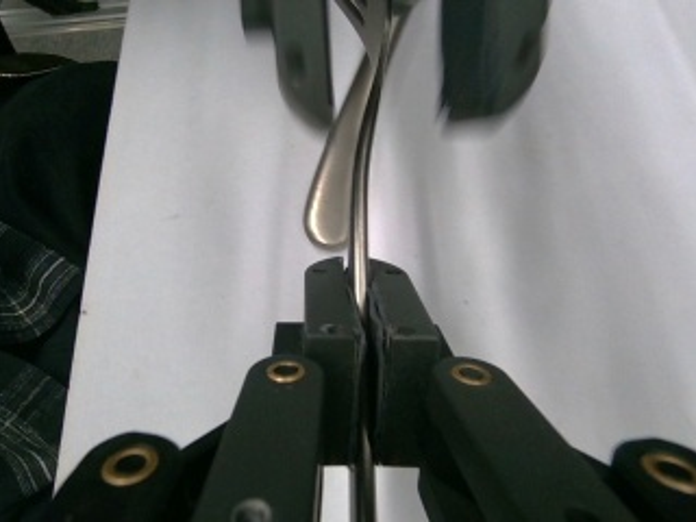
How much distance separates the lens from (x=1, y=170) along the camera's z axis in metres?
0.23

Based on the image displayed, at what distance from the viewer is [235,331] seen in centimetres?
15.3

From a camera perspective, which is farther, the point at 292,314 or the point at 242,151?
the point at 242,151

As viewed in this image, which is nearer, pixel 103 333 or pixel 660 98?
pixel 103 333

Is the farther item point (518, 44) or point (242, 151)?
point (242, 151)

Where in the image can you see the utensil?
(364, 164)

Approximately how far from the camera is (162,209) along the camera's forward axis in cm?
17.1

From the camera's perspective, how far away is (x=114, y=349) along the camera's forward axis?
15.1 centimetres

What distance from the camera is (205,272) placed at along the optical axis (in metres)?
0.16

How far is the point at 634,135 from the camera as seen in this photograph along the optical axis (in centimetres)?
18.3

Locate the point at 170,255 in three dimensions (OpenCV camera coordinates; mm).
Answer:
(-63, -2, 164)

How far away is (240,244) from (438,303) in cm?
7.1

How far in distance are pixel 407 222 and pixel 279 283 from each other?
50 millimetres

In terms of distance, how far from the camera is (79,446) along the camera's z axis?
0.452 ft

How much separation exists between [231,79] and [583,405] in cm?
17.5

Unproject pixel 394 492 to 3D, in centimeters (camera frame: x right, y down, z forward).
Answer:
(1.1, 5.8, 12.0)

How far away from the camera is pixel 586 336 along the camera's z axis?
154 mm

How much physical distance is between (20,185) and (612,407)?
11.02 inches
